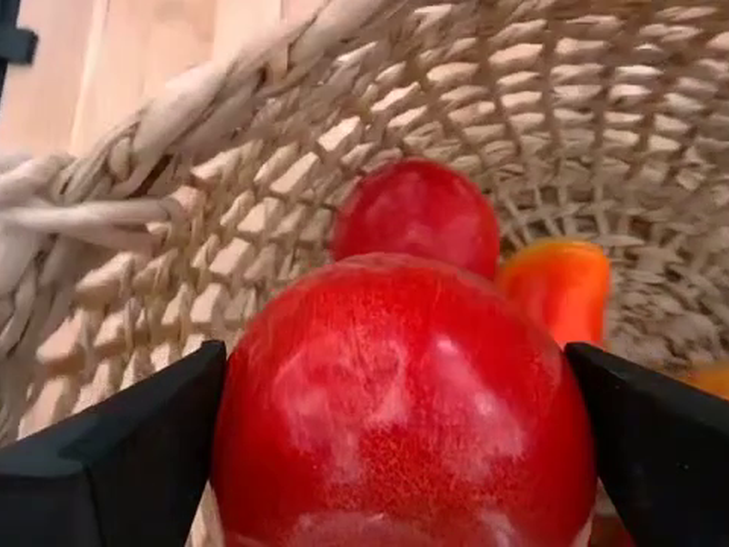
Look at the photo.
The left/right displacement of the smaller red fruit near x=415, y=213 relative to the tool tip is 0.015 m right.
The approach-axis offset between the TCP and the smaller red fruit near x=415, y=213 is 0.117 m.
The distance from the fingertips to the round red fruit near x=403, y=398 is 0.031 m.
